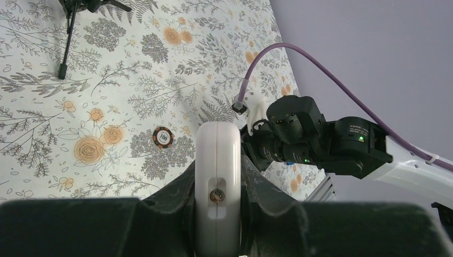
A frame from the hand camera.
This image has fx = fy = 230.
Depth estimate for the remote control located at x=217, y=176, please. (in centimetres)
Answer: 8.0 centimetres
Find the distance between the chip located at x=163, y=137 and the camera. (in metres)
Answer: 0.421 metres
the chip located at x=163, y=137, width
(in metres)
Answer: 0.039 metres
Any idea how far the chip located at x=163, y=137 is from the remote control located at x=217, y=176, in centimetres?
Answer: 36.0 centimetres
